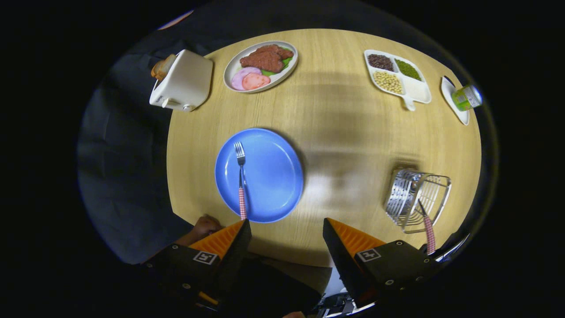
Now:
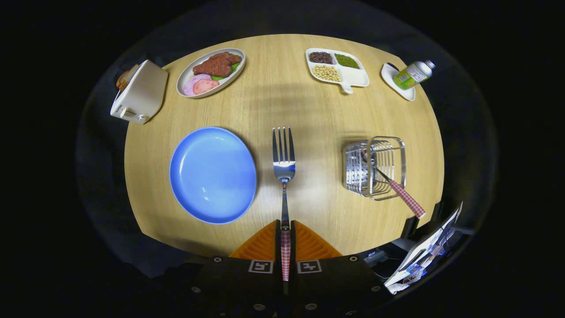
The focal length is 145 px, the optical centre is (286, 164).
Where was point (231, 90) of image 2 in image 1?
[283, 88]
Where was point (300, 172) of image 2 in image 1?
[346, 187]
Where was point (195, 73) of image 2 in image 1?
[243, 65]
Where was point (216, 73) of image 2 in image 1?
[266, 68]
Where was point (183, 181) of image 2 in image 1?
[228, 178]
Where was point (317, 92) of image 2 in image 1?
[377, 103]
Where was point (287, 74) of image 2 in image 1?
[345, 78]
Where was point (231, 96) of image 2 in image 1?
[284, 95]
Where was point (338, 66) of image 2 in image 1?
[400, 75]
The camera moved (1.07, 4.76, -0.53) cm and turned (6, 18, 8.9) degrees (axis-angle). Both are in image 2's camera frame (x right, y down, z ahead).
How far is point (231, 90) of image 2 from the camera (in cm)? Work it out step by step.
In image 1: (283, 88)
Lens distortion: too large to triangulate
Depth by eye ≈ 27.3 cm
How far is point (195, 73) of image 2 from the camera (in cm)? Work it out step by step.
In image 1: (243, 65)
Lens distortion: too large to triangulate
Depth by eye ≈ 26.0 cm
